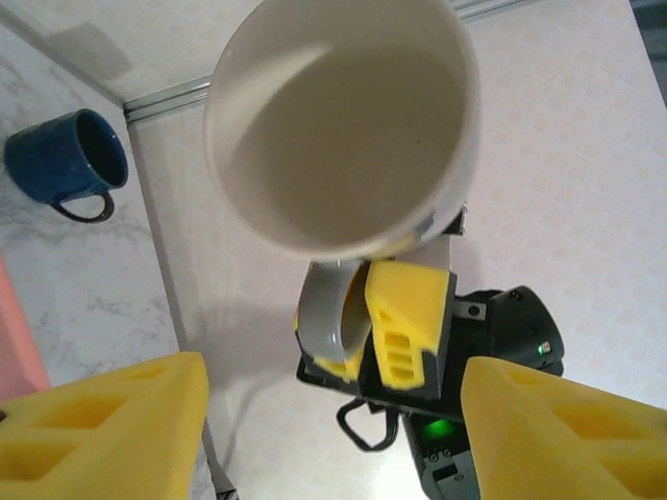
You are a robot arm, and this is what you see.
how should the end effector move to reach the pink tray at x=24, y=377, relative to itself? 28.0 centimetres left, 20.7 centimetres down, 18.5 centimetres forward
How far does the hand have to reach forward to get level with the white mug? around 8.5 centimetres
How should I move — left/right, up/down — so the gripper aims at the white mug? 0.2 centimetres right, 4.6 centimetres up
